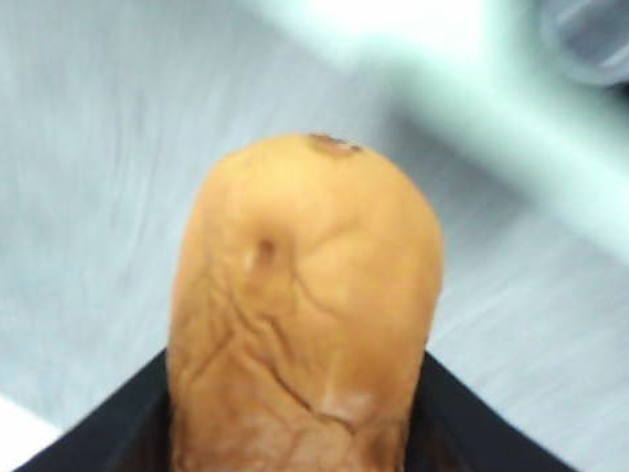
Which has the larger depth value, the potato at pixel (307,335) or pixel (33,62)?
pixel (33,62)
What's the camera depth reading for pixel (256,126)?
around 208 mm
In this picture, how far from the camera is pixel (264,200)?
around 90 mm
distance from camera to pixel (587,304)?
around 219 mm
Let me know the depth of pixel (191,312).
around 95 mm
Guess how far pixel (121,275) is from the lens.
around 233 mm
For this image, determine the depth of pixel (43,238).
around 231 mm
